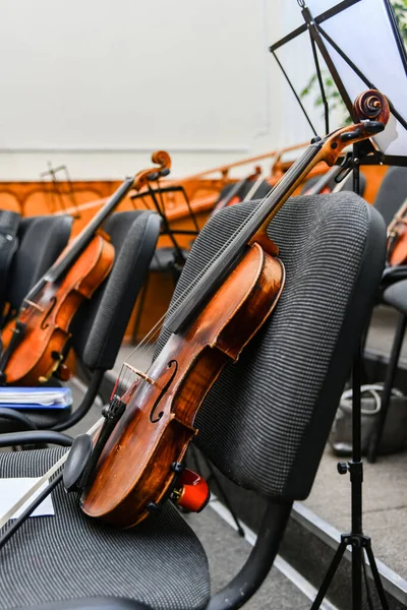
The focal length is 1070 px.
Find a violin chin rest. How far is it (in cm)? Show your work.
Pixel: (76, 462)
Edges: (67, 491), (85, 434)
Span in the image = sqrt((85 - 67)**2 + (491 - 434)**2) = 60 px
Actual span ~ 6.1 cm
Depth = focal length * actual span / span in the image = 1070 * 6.1 / 60 = 108.8 cm
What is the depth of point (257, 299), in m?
1.044
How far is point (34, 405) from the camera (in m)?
1.532
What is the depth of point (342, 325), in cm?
97.1
